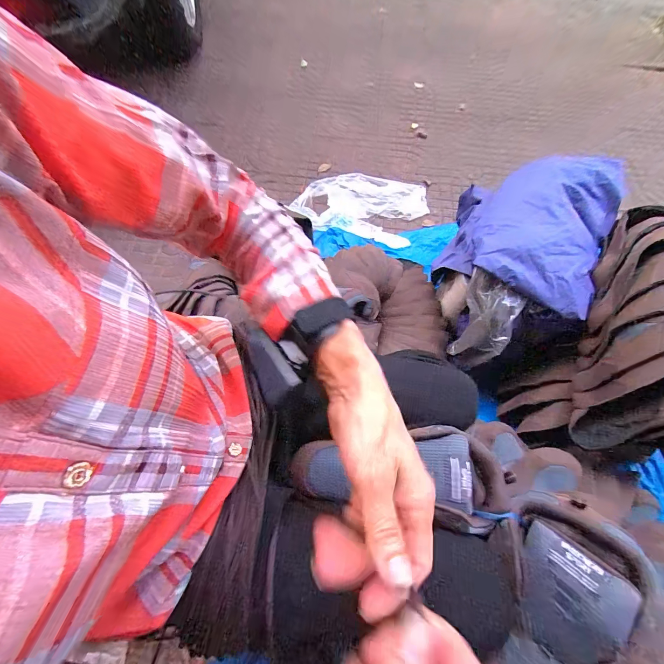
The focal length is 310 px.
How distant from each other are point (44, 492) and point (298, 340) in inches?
6.40

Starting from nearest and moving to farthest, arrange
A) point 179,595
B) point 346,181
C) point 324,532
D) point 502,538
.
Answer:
point 324,532 < point 179,595 < point 502,538 < point 346,181

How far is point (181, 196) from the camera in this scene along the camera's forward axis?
0.682 ft

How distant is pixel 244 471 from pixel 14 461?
0.208 m

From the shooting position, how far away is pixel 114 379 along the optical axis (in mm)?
160

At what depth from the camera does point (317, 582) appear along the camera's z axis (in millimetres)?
189

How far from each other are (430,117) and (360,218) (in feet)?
3.092

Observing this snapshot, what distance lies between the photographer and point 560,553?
0.290 meters

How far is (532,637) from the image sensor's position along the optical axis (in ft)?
0.985

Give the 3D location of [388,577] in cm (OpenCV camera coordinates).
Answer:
(3.0, 12.9, 16.1)

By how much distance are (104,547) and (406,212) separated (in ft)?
3.724

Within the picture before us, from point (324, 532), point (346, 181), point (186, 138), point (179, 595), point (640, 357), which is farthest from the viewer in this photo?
point (346, 181)

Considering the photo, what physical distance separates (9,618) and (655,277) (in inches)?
31.35

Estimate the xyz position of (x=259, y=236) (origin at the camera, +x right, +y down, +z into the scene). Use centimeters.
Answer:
(-6.0, -8.0, 25.6)

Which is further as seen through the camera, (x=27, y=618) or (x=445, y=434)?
(x=445, y=434)

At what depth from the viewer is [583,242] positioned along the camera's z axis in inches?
22.44

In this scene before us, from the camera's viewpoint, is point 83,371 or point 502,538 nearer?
point 83,371

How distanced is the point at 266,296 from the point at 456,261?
0.580m

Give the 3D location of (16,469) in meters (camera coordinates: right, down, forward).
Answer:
(-0.140, 0.061, 0.137)

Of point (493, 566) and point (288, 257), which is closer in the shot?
point (288, 257)

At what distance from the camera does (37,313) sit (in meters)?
0.130

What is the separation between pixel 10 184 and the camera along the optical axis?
125 millimetres

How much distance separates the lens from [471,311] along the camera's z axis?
0.634 metres
